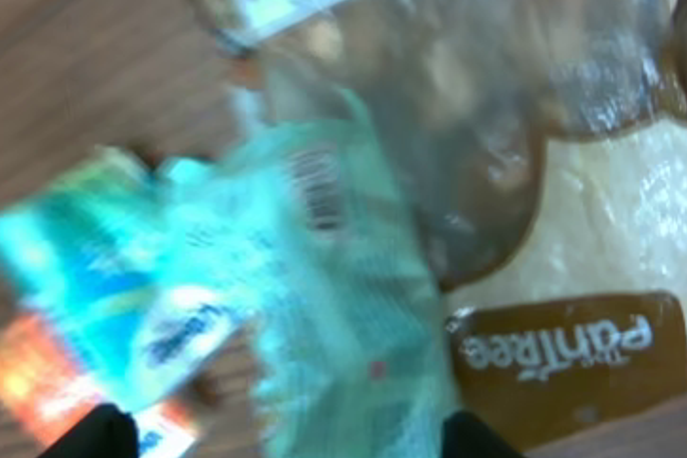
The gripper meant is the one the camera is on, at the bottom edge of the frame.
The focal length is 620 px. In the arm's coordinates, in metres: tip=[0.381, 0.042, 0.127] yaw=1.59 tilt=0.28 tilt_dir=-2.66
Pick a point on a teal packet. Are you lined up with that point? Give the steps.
Teal packet: at (292, 229)
Spot straight below the gripper: (339, 282)
Gap right in the picture ~ -0.015 m
Gap up in the picture ~ 0.015 m
Picture right, in the arm's axes = (cos(yaw), sin(yaw)) = (cos(1.59), sin(1.59)) = (-0.019, 1.000)
Picture up, in the arm's axes = (-sin(yaw), cos(yaw)) = (-1.000, -0.019)
Move = gap right * picture right + gap up * picture up = -0.015 * (-0.019, 1.000) + 0.015 * (-1.000, -0.019) = (-0.015, -0.015) m
New position = tip + move = (0.381, 0.042) + (-0.015, -0.015) = (0.366, 0.027) m
Length of the move = sqrt((-0.015)**2 + (-0.015)**2) = 0.021 m
Lined up (within 0.02 m)? 0.021 >= 0.02, so no
